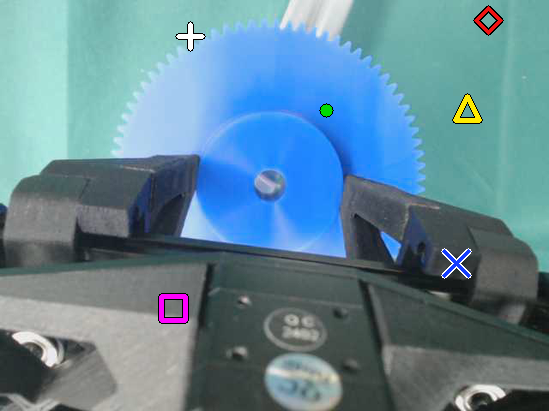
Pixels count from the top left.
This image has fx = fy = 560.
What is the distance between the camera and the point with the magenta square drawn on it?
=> 8.8 centimetres
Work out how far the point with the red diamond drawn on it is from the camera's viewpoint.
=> 29.0 centimetres
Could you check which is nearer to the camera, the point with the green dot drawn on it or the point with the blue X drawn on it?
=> the point with the blue X drawn on it
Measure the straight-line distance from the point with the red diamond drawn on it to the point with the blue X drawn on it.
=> 21.7 centimetres
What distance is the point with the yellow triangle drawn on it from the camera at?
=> 29.7 centimetres
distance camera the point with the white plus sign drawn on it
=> 27.9 centimetres
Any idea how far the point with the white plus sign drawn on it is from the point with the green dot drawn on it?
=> 12.9 centimetres
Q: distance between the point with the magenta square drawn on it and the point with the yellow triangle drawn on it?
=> 25.2 centimetres
